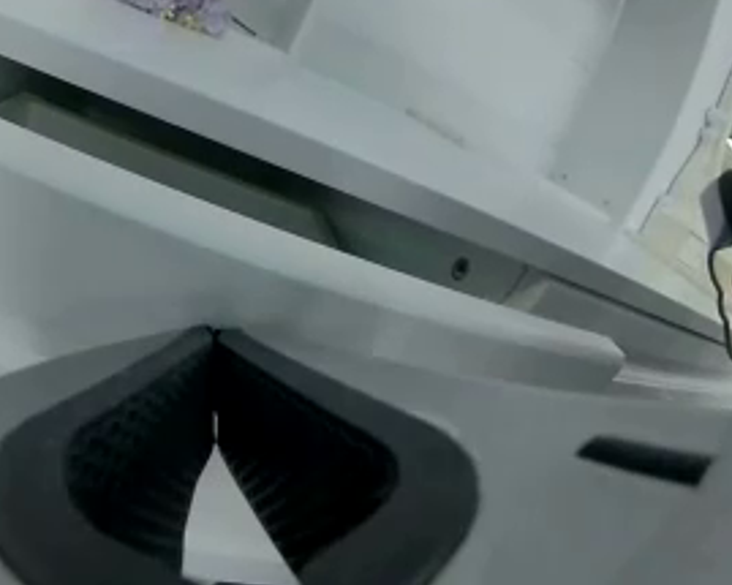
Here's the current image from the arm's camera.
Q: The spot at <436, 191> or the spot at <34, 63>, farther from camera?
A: the spot at <436, 191>
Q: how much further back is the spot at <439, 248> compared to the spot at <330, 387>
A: around 7.8 inches
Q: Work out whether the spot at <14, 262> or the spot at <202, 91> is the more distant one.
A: the spot at <202, 91>
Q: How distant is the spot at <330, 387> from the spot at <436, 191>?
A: around 4.5 inches
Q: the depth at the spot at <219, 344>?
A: around 4.2 inches
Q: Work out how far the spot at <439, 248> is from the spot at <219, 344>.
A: around 8.0 inches
